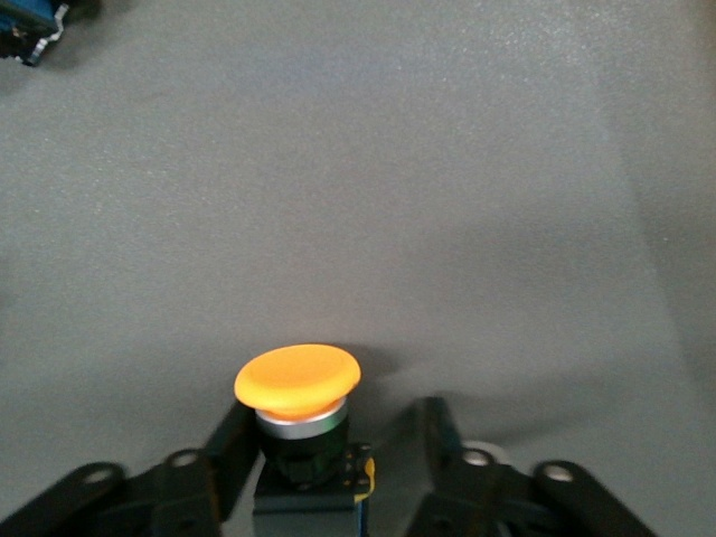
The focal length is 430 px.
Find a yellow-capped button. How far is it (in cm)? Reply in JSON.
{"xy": [294, 383], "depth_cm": 12.6}
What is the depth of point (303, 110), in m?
0.146
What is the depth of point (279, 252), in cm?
15.3
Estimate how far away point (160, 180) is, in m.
0.150
